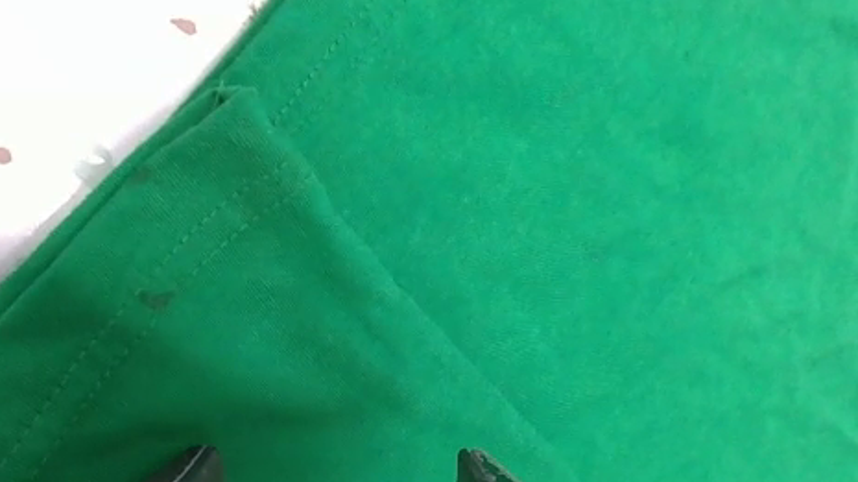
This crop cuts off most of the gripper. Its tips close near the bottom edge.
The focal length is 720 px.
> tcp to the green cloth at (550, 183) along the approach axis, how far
7.9 cm along the approach axis.
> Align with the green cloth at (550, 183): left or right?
Confirmed: right.
